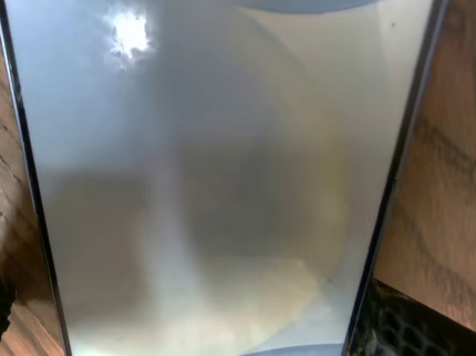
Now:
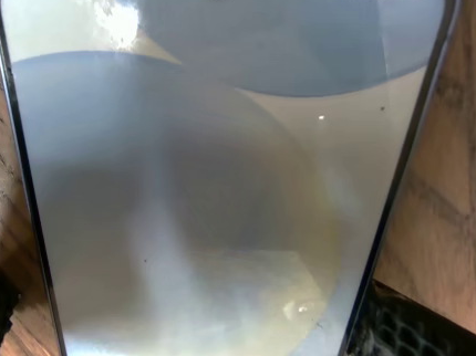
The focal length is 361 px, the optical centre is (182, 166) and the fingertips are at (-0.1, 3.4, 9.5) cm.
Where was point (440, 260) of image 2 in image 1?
[449, 212]
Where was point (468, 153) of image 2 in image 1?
[475, 87]
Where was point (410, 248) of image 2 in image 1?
[417, 198]
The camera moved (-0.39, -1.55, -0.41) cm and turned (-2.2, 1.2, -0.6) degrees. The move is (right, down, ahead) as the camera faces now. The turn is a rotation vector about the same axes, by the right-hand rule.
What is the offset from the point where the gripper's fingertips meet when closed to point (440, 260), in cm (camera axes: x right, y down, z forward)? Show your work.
In image 1: (449, 212)
Lens distortion: small
Without the rotation = (449, 212) rotated by (2.2, -1.2, 0.6) degrees = (436, 200)
Shift in y = 200 - 260 = -60 px
Pixels from centre = 200 - 166 = 34 px
Depth = (focal length × move down - pixels from centre × move ahead) / shift = (361 × (-1.55) - 34 × (-0.41)) / (-60) = (-559.55 - (-13.94)) / (-60) = -545.61 / (-60) = 9.1 cm
Right of the camera = (x - centre x) × depth / focal length = (440 - 182) × 9.1 / 361 = 6.5 cm
Down from the camera = (y - centre y) × depth / focal length = (260 - 166) × 9.1 / 361 = 2.4 cm
Offset = (right, down, depth) - fingertips = (6.5, 2.4, 9.1) - (-0.1, 3.4, 9.5) = (6.6, -1.0, -0.4) cm
Between the fingers? no
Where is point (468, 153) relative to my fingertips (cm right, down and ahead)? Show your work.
In image 1: (475, 87)
Lens distortion: small
Without the rotation = (475, 87) rotated by (2.2, -1.2, 0.6) degrees = (466, 77)
Shift in y = 77 - 153 = -76 px
Pixels from centre = 77 - 166 = -89 px
Depth = (focal length × move down - pixels from centre × move ahead) / shift = (361 × (-1.55) - (-89) × (-0.41)) / (-76) = (-559.55 - 36.49) / (-76) = -596.04 / (-76) = 7.8 cm
Right of the camera = (x - centre x) × depth / focal length = (468 - 182) × 7.8 / 361 = 6.2 cm
Down from the camera = (y - centre y) × depth / focal length = (153 - 166) × 7.8 / 361 = -0.3 cm
Offset = (right, down, depth) - fingertips = (6.2, -0.3, 7.8) - (-0.1, 3.4, 9.5) = (6.3, -3.7, -1.7) cm
Between the fingers? no
